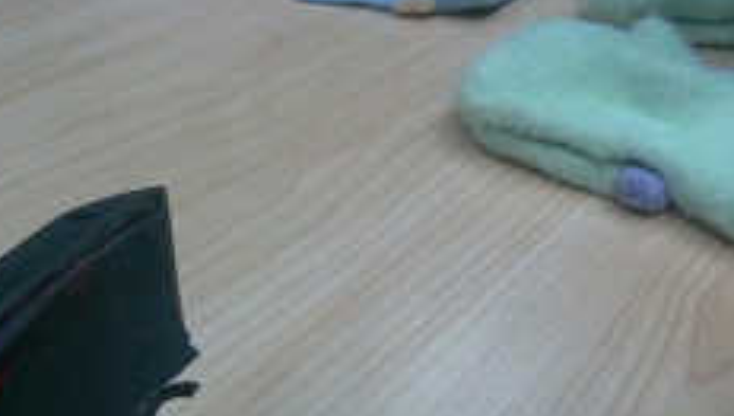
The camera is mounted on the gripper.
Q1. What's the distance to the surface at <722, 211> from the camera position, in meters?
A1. 0.173 meters

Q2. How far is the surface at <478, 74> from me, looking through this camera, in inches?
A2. 8.5 inches

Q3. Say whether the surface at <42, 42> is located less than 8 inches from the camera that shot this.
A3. no

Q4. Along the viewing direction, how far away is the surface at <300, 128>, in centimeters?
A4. 24.7 centimeters

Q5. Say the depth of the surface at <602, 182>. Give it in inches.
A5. 7.8 inches

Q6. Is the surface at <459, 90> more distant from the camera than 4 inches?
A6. yes

